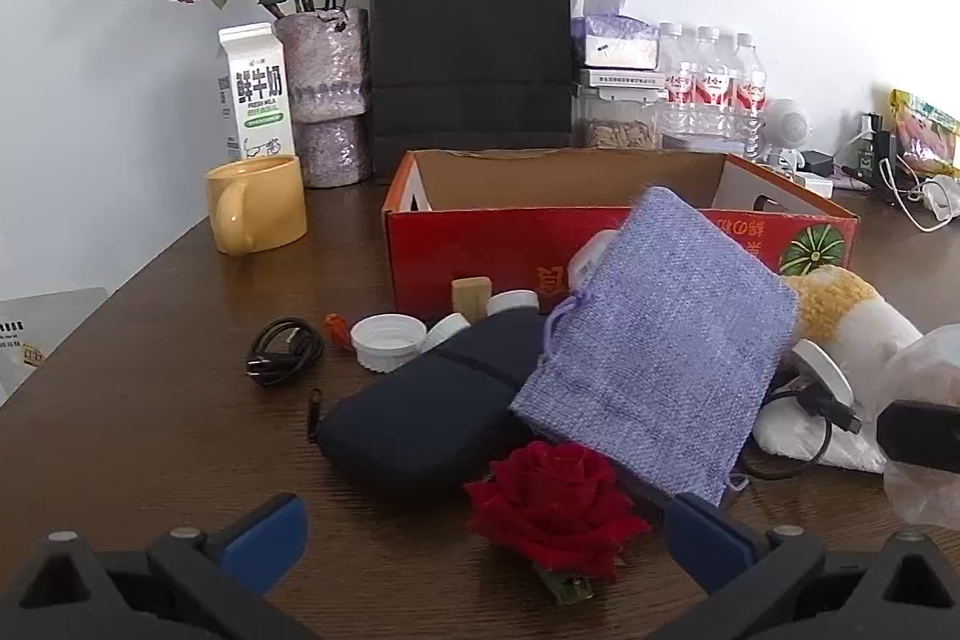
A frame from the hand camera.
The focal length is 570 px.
Input: The spot occupied by the small block at 470,293 is where the open red cardboard box at 491,240 needs to end up; what move in the camera's left/right, up/down and forward/back directions gets it there? Measure in cm. Positive means right and up and forward. Format: JSON
Output: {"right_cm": -1.2, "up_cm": -3.1, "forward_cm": -0.1}
Input: in the picture, is the dark blue case at 416,414 down or up relative to the small block at 470,293? Format: JSON
Output: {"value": "down"}
Input: Horizontally in the photo, is the path from the purple cloth pouch to the open red cardboard box at 491,240 to the right or to the left? Format: JSON
Output: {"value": "left"}
Input: In terms of distance from the camera, is the red rose closer or farther than the open red cardboard box at 491,240? Format: JSON
Output: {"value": "closer"}
Input: Which side of the image would the yellow mug move toward on its way to the purple cloth pouch, the left or the right? Format: JSON
Output: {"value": "right"}
